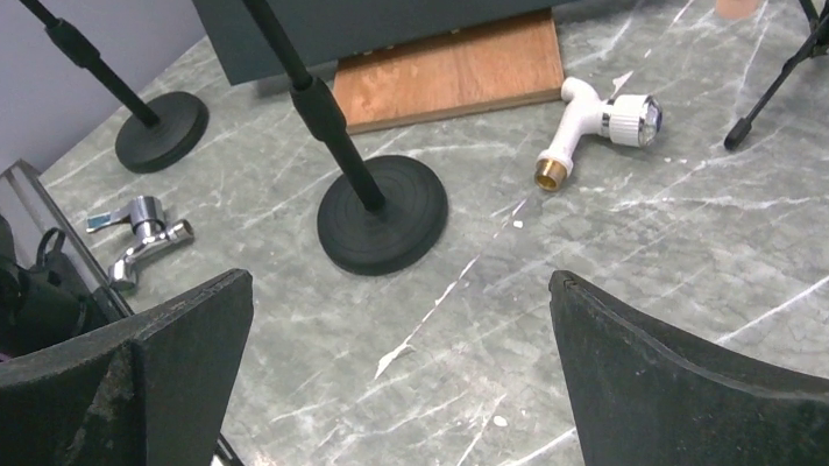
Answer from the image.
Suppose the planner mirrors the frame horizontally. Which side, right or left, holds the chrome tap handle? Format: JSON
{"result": "right"}
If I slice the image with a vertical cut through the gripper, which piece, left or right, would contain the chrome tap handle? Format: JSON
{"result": "left"}
